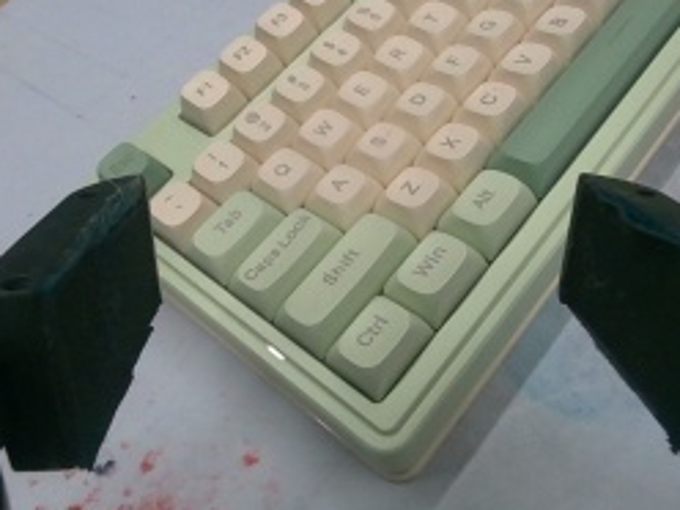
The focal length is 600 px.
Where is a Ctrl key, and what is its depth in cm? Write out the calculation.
Location: (379, 346)
Edge pixels: (349, 381), (406, 310)
Apparent size = √((406 − 349)² + (381 − 310)²) = 91 px
Physical size ≈ 2.2 cm
Depth = focal length × physical size / apparent size = 600 × 2.2 / 91 = 14.5 cm
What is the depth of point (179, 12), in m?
0.309
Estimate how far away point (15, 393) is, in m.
0.076
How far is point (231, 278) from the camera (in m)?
0.165
